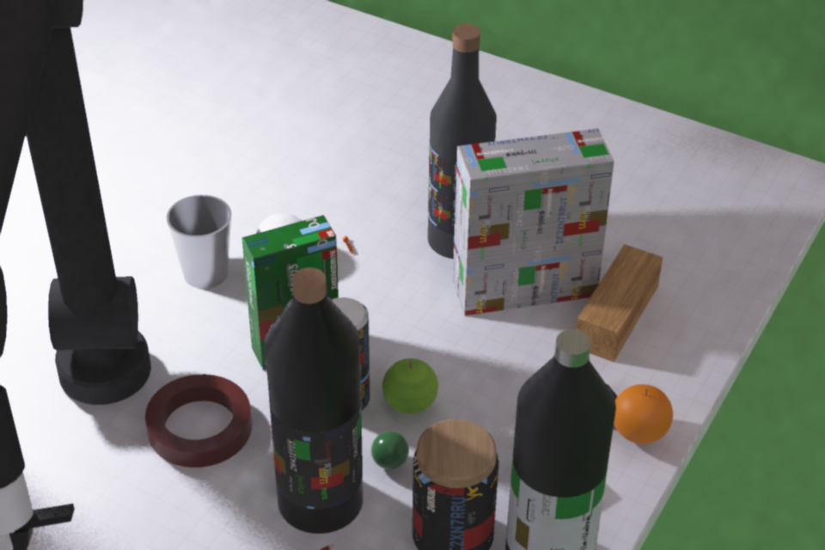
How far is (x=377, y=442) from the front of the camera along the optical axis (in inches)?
63.07

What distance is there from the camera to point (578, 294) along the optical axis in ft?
5.915

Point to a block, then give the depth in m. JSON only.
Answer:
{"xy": [620, 301], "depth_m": 1.740}

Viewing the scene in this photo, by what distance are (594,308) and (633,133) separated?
390 mm

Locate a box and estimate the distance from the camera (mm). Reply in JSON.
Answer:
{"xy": [530, 220], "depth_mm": 1707}

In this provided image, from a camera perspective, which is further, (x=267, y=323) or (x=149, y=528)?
(x=267, y=323)

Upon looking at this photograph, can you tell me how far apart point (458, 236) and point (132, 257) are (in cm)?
40.1

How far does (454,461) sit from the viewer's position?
145.2 cm

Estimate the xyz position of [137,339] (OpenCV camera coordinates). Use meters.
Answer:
(-0.303, 0.071, 1.708)

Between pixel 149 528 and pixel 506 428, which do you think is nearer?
pixel 149 528

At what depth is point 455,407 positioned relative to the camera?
5.527ft

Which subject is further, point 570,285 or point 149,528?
point 570,285

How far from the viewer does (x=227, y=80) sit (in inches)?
83.39

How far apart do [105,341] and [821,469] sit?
1.343 metres

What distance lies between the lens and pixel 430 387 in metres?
1.648

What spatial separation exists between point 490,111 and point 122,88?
60.7cm

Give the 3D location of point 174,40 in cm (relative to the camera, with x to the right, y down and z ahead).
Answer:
(-33.5, -33.0, 218.6)

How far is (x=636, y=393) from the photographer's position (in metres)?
1.624

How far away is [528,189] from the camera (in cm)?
167.5
